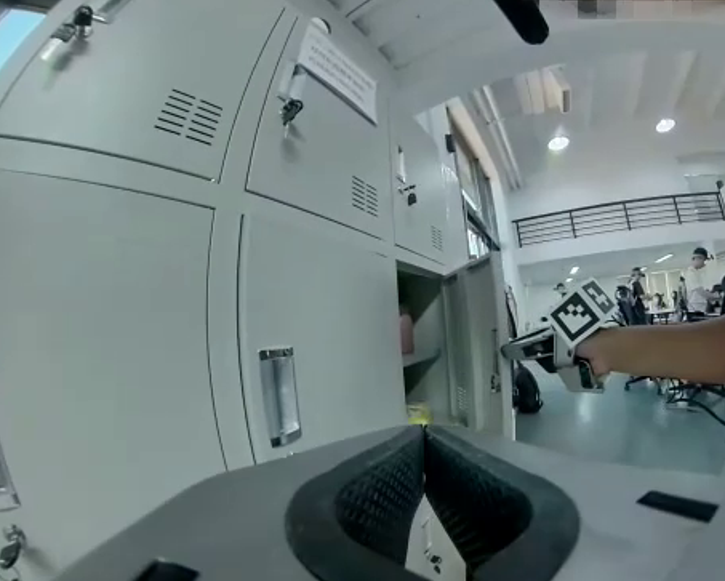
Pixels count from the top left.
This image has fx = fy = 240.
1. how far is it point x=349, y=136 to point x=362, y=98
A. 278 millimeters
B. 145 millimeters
B
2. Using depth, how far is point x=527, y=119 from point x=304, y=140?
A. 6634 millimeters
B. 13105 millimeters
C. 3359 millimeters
A
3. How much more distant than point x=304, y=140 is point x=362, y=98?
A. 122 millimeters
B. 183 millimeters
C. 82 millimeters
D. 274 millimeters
A
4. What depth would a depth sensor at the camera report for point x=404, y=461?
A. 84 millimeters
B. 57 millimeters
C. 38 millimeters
A
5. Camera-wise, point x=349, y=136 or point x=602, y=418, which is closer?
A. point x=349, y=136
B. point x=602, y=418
A
